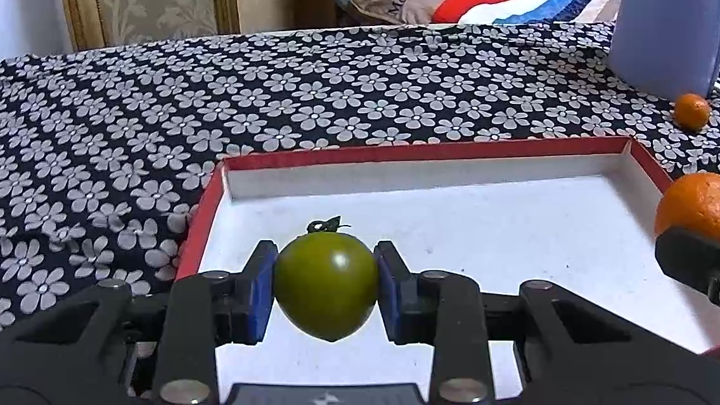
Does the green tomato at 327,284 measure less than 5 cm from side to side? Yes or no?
yes
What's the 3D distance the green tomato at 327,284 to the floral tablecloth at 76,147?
approx. 36.5 cm
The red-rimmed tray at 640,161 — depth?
approx. 30.6 cm
